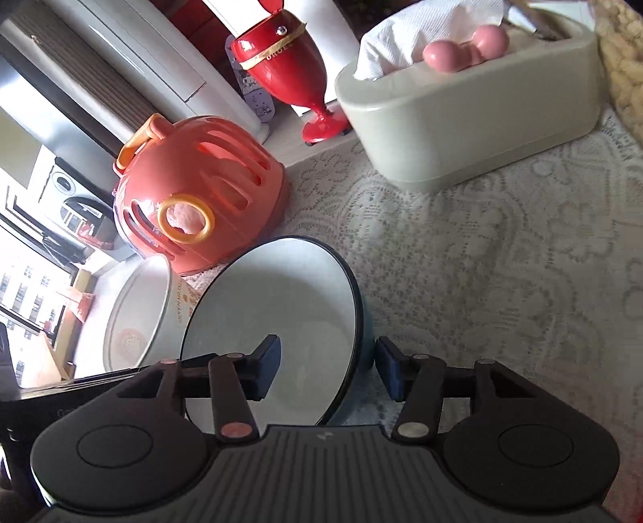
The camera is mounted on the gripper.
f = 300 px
Prompt: Estimate how far from the lens point column 191, row 61 is.
A) 108 in B) 38 in C) 64 in
Response: B

Prompt: Find the distance between point column 172, row 240 and the camera.
A) 49 in B) 24 in C) 12 in D) 6 in
Response: C

Prompt: Camera distance of the red goblet-shaped bin seen at column 289, row 67?
A) 125 in B) 15 in C) 62 in D) 31 in
Response: D

Prompt: Could you work out the distance between the red goblet-shaped bin seen at column 289, row 67 and point column 492, row 337?
A) 17 in B) 54 in C) 25 in D) 37 in
Response: D

Prompt: What's the z-distance of point column 492, row 337 from the camera?
A) 6 in B) 9 in C) 14 in
Response: A

